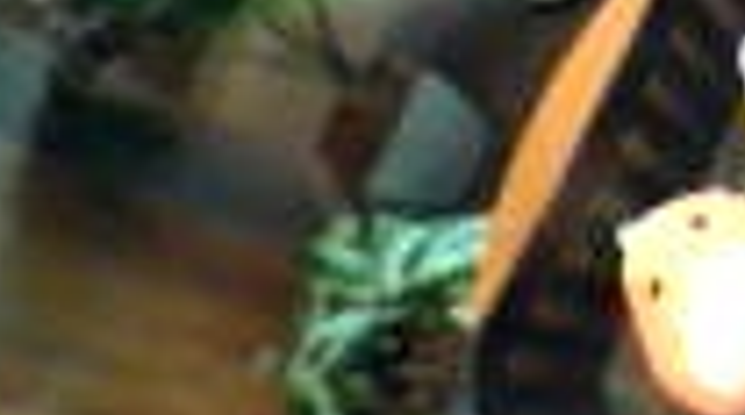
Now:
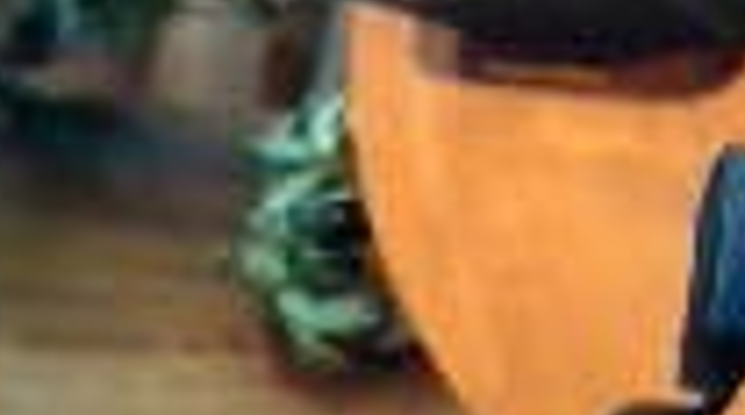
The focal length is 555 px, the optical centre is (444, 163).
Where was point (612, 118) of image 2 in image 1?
out of view
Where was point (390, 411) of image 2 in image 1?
out of view
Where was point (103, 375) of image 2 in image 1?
out of view
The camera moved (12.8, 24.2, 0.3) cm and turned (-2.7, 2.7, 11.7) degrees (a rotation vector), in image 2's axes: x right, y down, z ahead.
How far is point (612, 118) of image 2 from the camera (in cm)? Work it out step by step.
In image 1: out of view, so can't triangulate
Depth ≈ 28.2 cm
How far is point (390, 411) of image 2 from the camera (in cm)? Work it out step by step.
In image 1: out of view, so can't triangulate
Depth ≈ 107.5 cm
